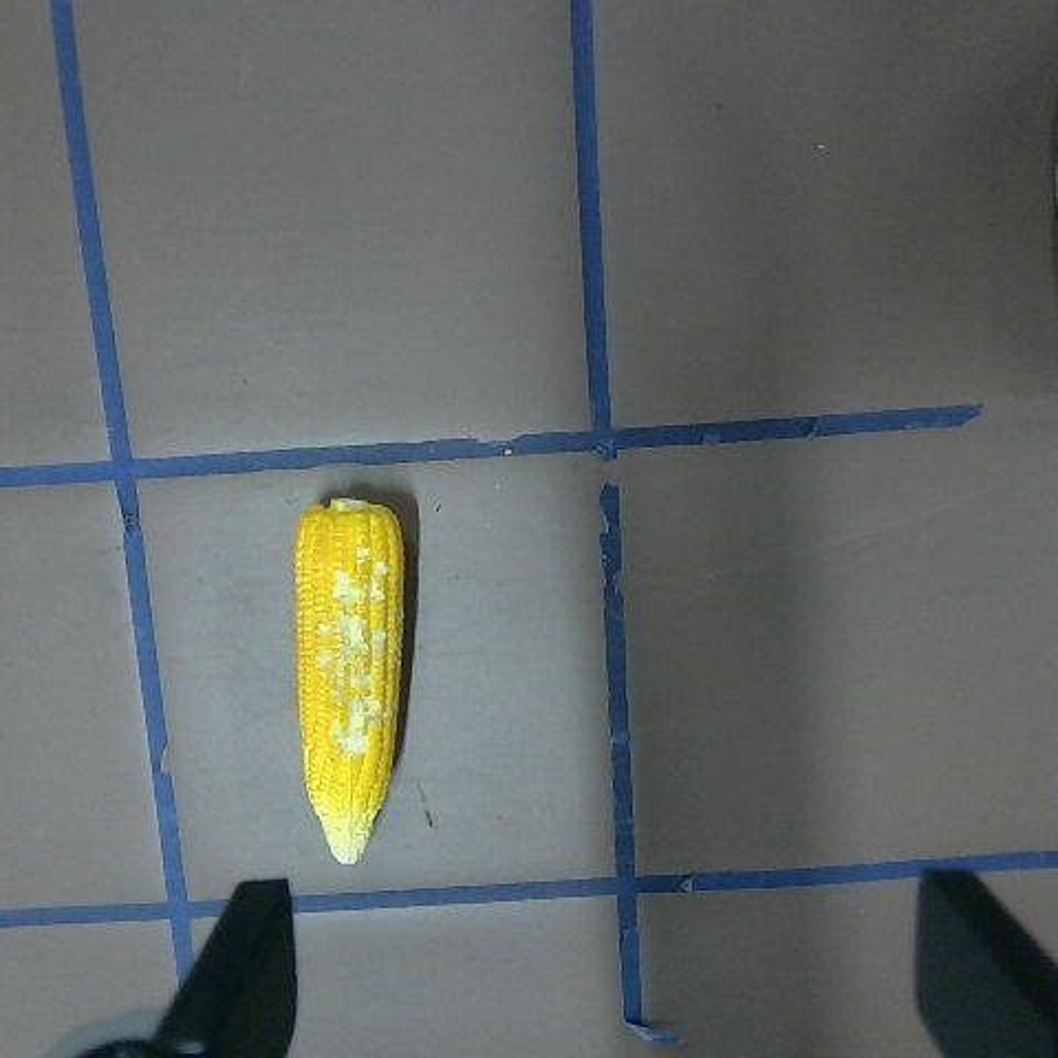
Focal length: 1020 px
The longest side of the corn seen at [347, 541] is approximately 182mm.
Width-wise, the corn seen at [347, 541] comes in at 47mm.
The range from the camera to the corn seen at [347, 541] is 469mm.
